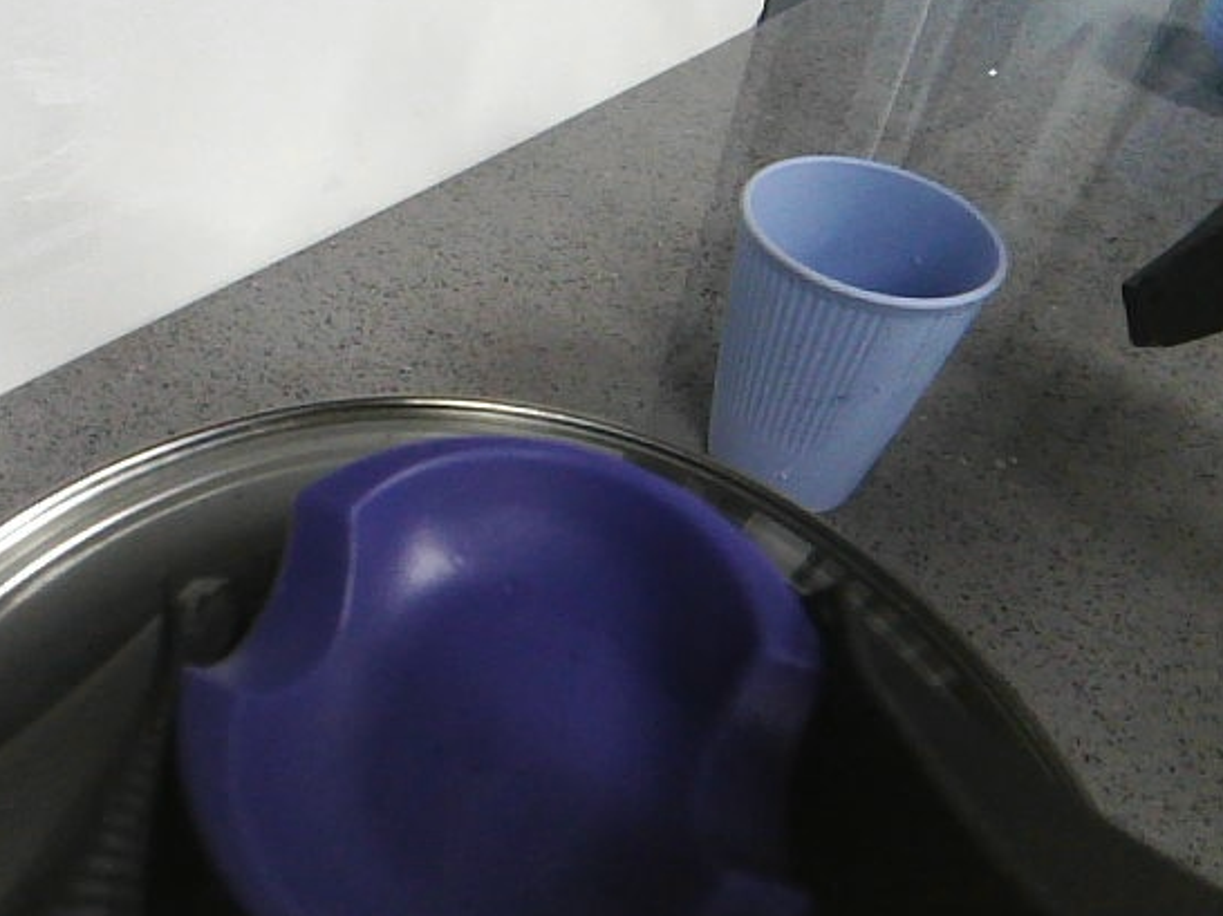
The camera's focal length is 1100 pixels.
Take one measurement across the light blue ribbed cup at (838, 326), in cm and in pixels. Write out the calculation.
Physical span ≈ 7.2 cm
Edges: (736, 255), (925, 387)
Span in the image = √((925 − 736)² + (387 − 255)²) = 231 px
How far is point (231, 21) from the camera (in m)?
0.38
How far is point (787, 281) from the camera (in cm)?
33.0
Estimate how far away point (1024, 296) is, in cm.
52.4
